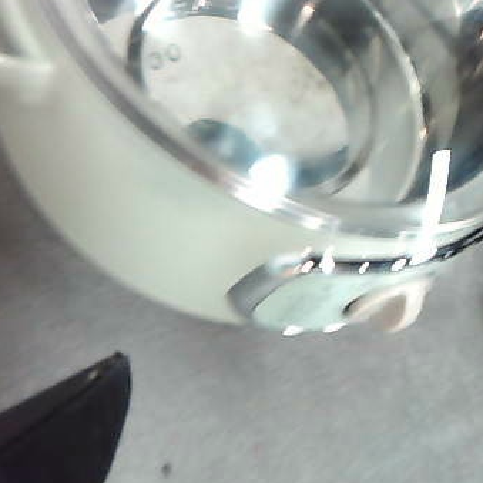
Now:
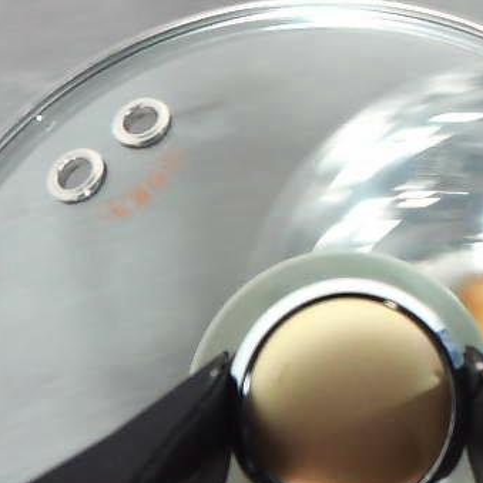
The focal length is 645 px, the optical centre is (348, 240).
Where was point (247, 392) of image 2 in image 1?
moved
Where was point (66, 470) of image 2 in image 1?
on the gripper
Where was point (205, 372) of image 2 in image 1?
on the gripper
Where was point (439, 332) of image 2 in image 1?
moved
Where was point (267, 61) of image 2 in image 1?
out of view
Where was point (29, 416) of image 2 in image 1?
out of view
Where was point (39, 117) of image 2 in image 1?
out of view
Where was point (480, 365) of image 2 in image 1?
on the gripper
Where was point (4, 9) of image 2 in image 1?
out of view
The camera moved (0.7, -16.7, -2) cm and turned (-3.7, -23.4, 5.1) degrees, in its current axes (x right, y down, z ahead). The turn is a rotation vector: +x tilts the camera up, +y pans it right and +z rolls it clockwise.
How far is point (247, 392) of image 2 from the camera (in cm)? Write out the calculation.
Match in image 1: it moved, so can't triangulate
Depth ≈ 11.5 cm
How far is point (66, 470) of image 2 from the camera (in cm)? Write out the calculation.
Match in image 1: it moves with the camera, so can't triangulate
Depth ≈ 8.4 cm
